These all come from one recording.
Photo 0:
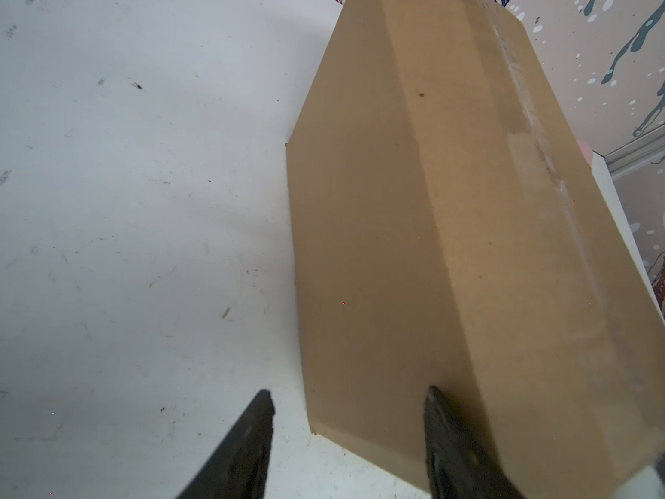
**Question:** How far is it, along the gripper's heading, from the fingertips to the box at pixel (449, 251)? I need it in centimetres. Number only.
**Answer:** 2.2

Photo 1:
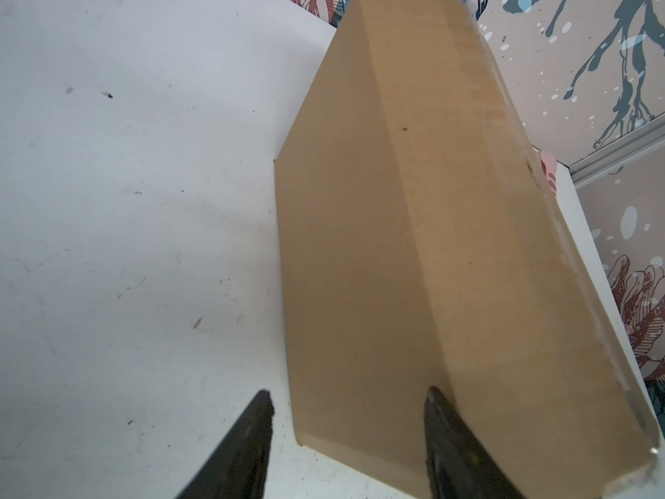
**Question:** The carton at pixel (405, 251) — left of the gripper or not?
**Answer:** no

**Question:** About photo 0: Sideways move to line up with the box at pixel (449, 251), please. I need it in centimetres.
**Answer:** 3.5 to the right

